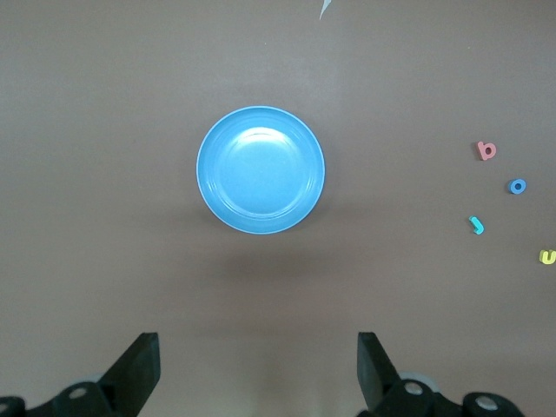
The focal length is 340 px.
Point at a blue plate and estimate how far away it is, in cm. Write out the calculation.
Pixel: (261, 170)
Opposite edges: (196, 170), (325, 170)
Span in the image = 325 − 196 = 129 px
True span ≈ 19.8 cm
Distance from the camera = focal length × true span / span in the image = 340 × 19.8 / 129 = 52.2 cm
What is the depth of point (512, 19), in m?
0.503
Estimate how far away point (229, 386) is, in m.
0.626
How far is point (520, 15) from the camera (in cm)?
50.2
